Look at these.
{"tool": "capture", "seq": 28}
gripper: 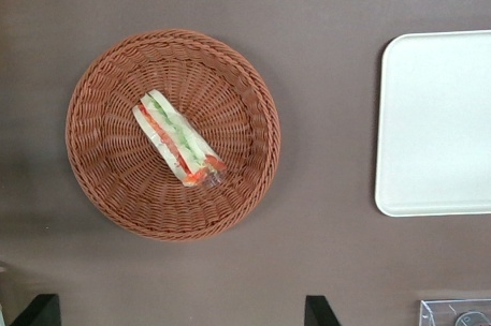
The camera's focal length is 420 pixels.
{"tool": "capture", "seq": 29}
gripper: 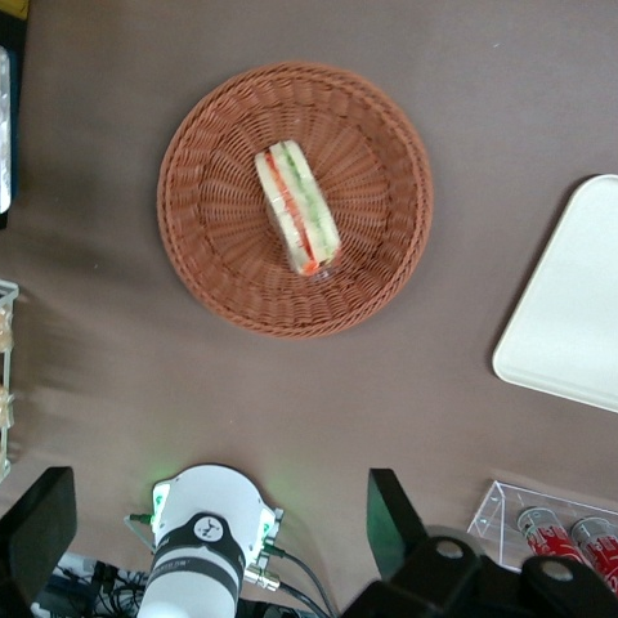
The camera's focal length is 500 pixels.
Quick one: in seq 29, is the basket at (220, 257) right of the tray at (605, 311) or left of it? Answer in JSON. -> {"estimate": "left"}
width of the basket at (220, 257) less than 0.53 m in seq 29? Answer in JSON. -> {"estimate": true}
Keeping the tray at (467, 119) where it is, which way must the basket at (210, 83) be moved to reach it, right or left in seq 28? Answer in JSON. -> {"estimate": "right"}
